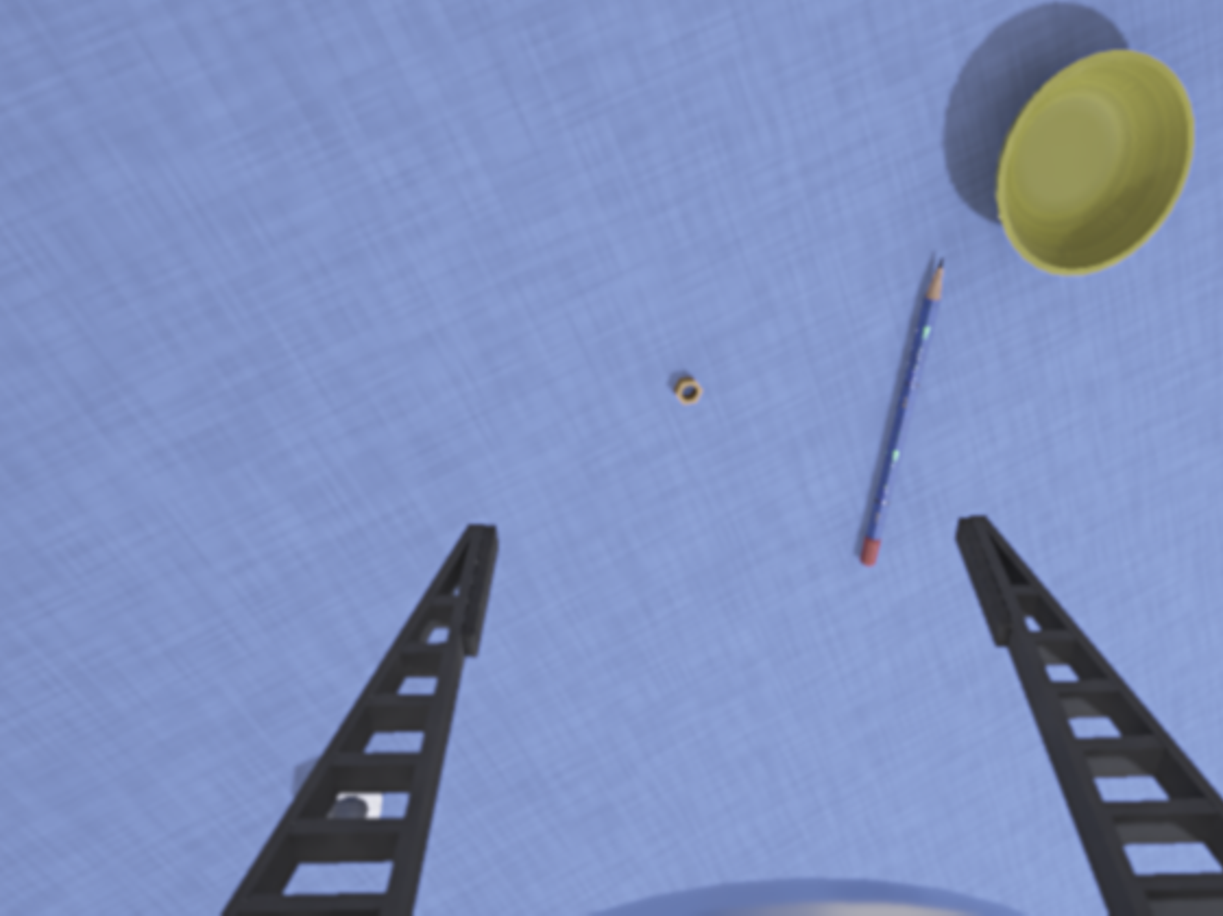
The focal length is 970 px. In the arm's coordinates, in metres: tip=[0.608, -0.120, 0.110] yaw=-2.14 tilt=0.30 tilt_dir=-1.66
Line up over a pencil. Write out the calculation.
Pencil: pixel (903, 419)
Spot straight below the gripper: (533, 199)
Error right in the image ≈ 0.150 m
Error up in the image ≈ -0.107 m
Image right, in the arm's axes = (cos(yaw), sin(yaw)) = (cos(-2.14), sin(-2.14)) = (-0.539, -0.842)
Image up, in the arm's axes = (-sin(yaw), cos(yaw)) = (0.842, -0.539)
Move = error right × image right + error up × image up = 0.150 × (-0.539, -0.842) + (-0.107) × (0.842, -0.539) = (-0.171, -0.069) m
Target = tip + move = (0.608, -0.120) + (-0.171, -0.069) = (0.437, -0.189) m
Distance to move = √((-0.171)² + (-0.069)²) = 0.184 m
Already lined up (within 0.02 m)? 0.184 ≥ 0.02, so no
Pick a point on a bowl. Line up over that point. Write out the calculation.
Bowl: pixel (1095, 162)
Spot straight below the gripper: (533, 199)
Error right in the image ≈ 0.228 m
Error up in the image ≈ -0.002 m
Image right, in the arm's axes = (cos(yaw), sin(yaw)) = (cos(-2.14), sin(-2.14)) = (-0.539, -0.842)
Image up, in the arm's axes = (-sin(yaw), cos(yaw)) = (0.842, -0.539)
Move = error right × image right + error up × image up = 0.228 × (-0.539, -0.842) + (-0.002) × (0.842, -0.539) = (-0.125, -0.191) m
Target = tip + move = (0.608, -0.120) + (-0.125, -0.191) = (0.483, -0.311) m
Distance to move = √((-0.125)² + (-0.191)²) = 0.228 m
Already lined up (within 0.02 m)? 0.228 ≥ 0.02, so no
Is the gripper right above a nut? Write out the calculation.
Nut: pixel (692, 395)
Spot straight below the gripper: (533, 199)
Error right in the image ≈ 0.057 m
Error up in the image ≈ -0.083 m
Image right, in the arm's axes = (cos(yaw), sin(yaw)) = (cos(-2.14), sin(-2.14)) = (-0.539, -0.842)
Image up, in the arm's axes = (-sin(yaw), cos(yaw)) = (0.842, -0.539)
Move = error right × image right + error up × image up = 0.057 × (-0.539, -0.842) + (-0.083) × (0.842, -0.539) = (-0.101, -0.003) m
Target = tip + move = (0.608, -0.120) + (-0.101, -0.003) = (0.507, -0.123) m
Distance to move = √((-0.101)² + (-0.003)²) = 0.101 m
Lined up (within 0.02 m)? 0.101 ≥ 0.02, so no
